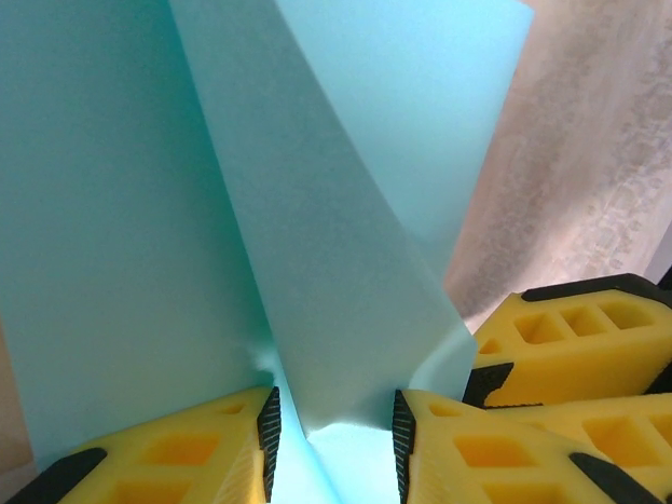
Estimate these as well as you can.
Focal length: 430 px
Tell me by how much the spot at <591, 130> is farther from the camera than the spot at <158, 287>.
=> My estimate is 10.3 centimetres.
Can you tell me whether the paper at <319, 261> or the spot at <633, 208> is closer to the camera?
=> Should be the paper at <319, 261>.
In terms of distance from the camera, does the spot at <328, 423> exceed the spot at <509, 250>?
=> no
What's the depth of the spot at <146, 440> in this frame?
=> Maybe 6.7 centimetres.
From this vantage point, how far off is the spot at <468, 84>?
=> It's about 8.8 centimetres away.
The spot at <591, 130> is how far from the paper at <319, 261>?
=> 14.9 centimetres or so.
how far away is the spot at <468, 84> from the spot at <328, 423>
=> The distance is about 7.8 centimetres.
